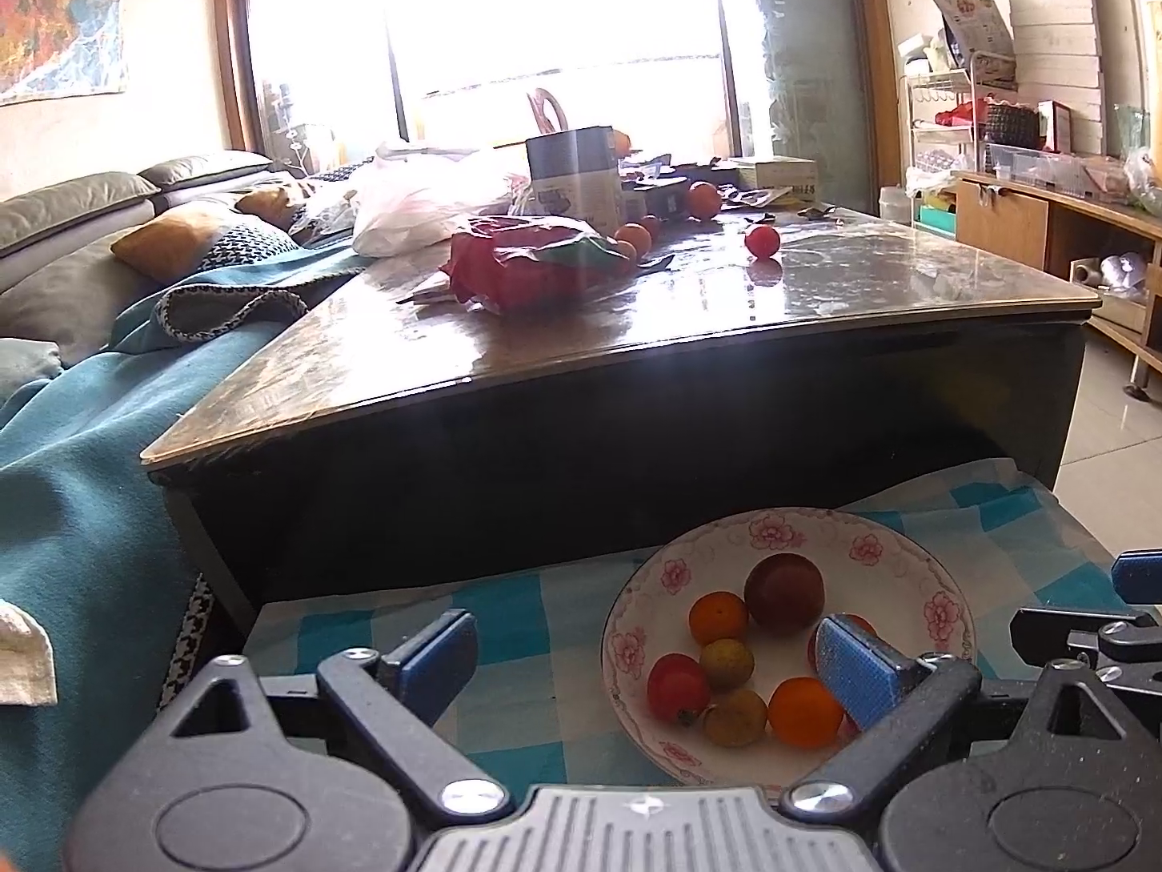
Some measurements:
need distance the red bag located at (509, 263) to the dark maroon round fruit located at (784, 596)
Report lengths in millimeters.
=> approx. 240mm
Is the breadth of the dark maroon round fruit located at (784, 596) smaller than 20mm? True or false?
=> false
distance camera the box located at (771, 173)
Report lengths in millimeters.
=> approx. 724mm
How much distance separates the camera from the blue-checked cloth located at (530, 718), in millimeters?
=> approx. 284mm
